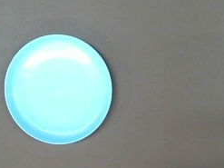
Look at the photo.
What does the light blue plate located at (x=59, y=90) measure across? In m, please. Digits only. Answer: 0.185
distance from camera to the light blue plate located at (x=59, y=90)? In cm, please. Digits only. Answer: 60.8
